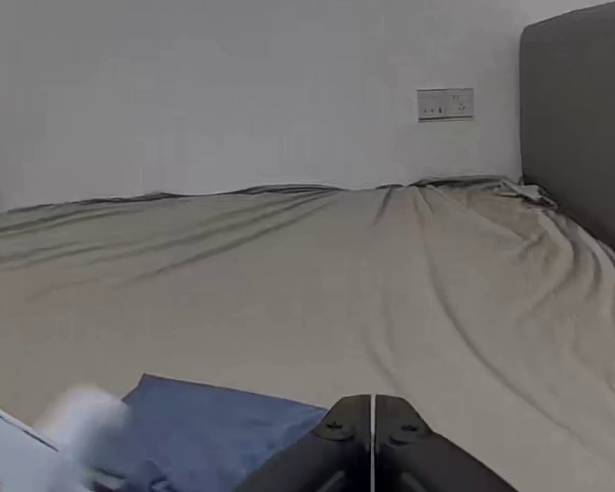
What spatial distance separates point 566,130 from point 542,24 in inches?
12.63

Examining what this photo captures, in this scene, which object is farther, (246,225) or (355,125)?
(355,125)

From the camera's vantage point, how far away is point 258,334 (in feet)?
2.178

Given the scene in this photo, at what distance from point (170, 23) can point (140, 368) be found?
1165mm

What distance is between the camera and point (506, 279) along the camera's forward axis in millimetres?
728

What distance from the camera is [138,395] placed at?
1.765 ft

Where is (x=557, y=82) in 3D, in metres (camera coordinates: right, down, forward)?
(0.626, -0.414, 0.960)

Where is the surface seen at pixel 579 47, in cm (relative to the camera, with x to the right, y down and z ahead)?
(60.1, -44.4, 80.8)

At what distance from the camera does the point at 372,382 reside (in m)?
0.531

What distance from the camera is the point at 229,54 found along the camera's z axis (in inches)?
52.80

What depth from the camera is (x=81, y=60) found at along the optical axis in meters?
1.385

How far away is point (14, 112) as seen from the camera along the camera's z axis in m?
1.478

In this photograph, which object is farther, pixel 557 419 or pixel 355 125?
pixel 355 125

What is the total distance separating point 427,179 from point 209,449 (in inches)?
46.19

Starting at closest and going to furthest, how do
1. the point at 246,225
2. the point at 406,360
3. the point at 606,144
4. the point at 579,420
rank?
the point at 579,420, the point at 406,360, the point at 606,144, the point at 246,225

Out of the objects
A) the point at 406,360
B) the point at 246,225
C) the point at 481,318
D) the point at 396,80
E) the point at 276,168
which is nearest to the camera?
the point at 406,360

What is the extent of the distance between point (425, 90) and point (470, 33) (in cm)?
23.7

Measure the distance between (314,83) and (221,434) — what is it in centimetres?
114.7

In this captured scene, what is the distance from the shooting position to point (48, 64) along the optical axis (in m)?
1.398

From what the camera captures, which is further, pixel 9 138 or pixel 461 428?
pixel 9 138

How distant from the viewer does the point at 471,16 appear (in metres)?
1.212

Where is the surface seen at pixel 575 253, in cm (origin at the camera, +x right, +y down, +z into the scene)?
(53.1, 2.2, 78.6)

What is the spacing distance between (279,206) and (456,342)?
0.797m
